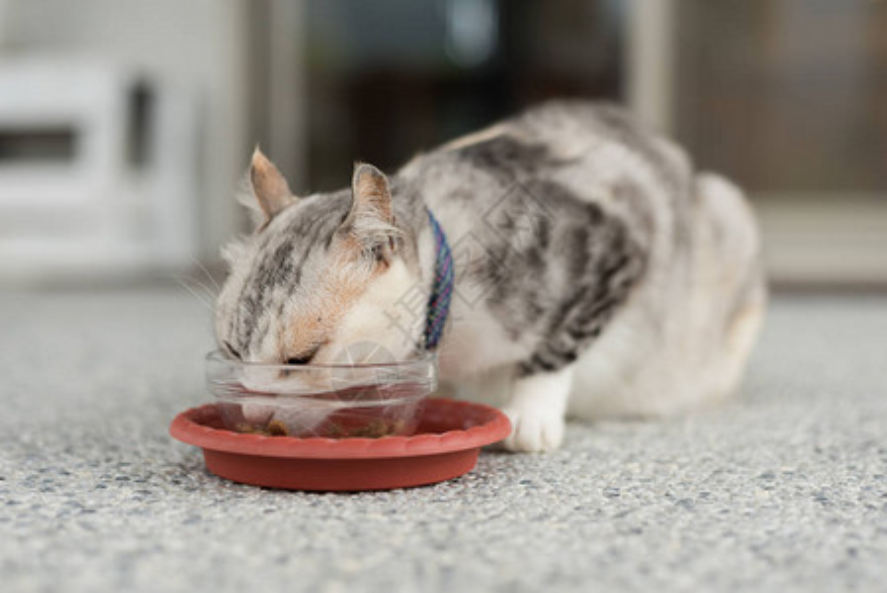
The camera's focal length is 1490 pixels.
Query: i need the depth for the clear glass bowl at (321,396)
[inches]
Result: Roughly 31.7 in.
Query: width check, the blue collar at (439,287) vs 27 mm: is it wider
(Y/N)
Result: N.
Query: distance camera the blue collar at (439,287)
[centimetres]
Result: Roughly 85.3 cm.
